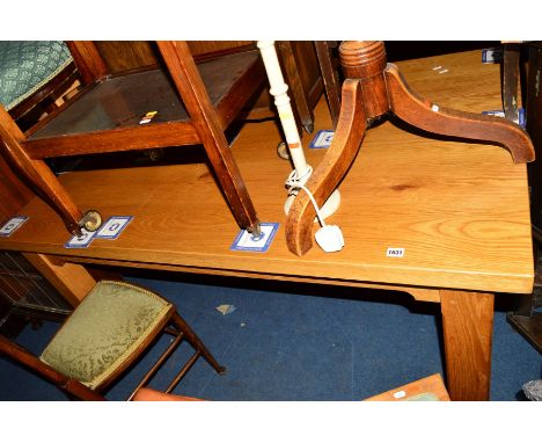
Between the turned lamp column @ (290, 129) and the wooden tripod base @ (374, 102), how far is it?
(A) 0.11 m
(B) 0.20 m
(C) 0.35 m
B
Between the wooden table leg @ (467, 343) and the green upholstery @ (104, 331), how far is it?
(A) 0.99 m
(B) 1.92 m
A
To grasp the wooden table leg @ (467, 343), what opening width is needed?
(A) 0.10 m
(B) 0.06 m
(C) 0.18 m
A
